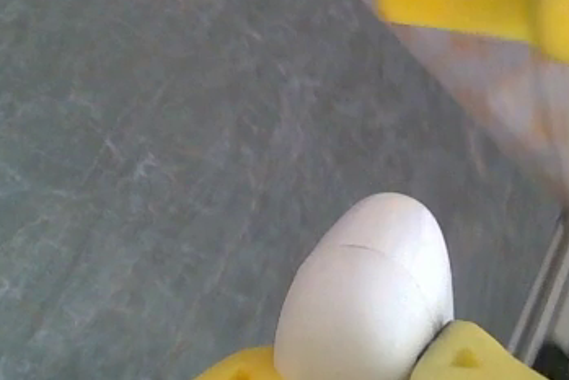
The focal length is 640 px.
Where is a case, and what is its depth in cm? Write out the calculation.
Position in the image: (370, 287)
Edges: (281, 314), (415, 361)
Span in pixels = sqrt((415 - 281)^2 + (361 - 314)^2) = 142 px
Real span ≈ 1.8 cm
Depth = focal length * real span / span in pixels = 640 * 1.8 / 142 = 8.1 cm
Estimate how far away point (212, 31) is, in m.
0.585
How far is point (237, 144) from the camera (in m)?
0.538
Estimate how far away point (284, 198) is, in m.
0.537
